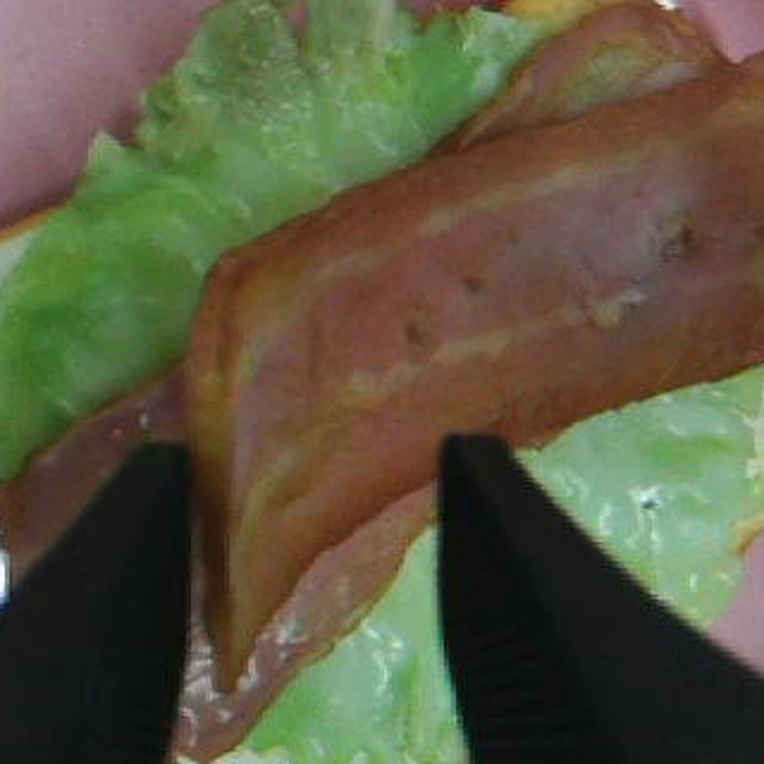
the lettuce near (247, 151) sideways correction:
0.8 centimetres to the left
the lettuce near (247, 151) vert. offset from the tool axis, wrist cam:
2.1 centimetres up
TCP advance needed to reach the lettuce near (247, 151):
5.8 centimetres
